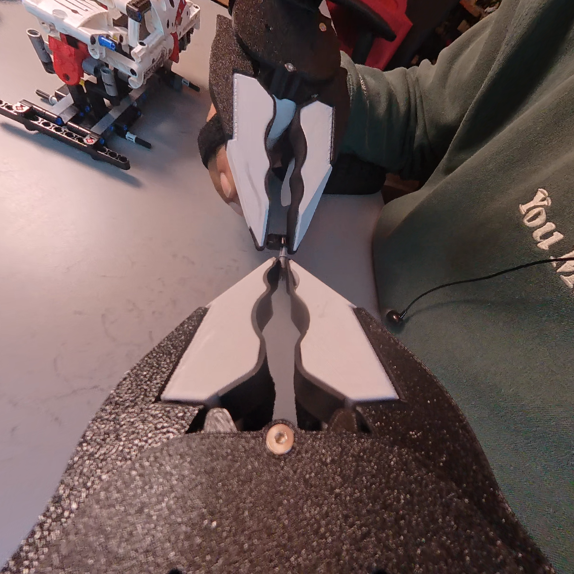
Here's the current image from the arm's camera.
Prompt: Find how much deeper point 340,267 is than the thin grey pin at 281,253 in this image. Roughly is fine.
Response: It's 11cm farther away.

Prompt: What is the depth value of point 224,522? Roughly is fine.
Response: Somewhere near 4cm.

Prompt: which one is more distant point 472,31 or point 180,277
Response: That would be point 472,31.

Prompt: Find the depth of point 295,141. Roughly is fine.
Response: Around 16cm.

Prompt: In the actual world, the thin grey pin at 281,253 is how far from point 180,277? Roughly is fine.
Response: About 9cm.

Prompt: Camera-to-point 246,118 range? Roughly is fine.
Response: Depth: 14cm.

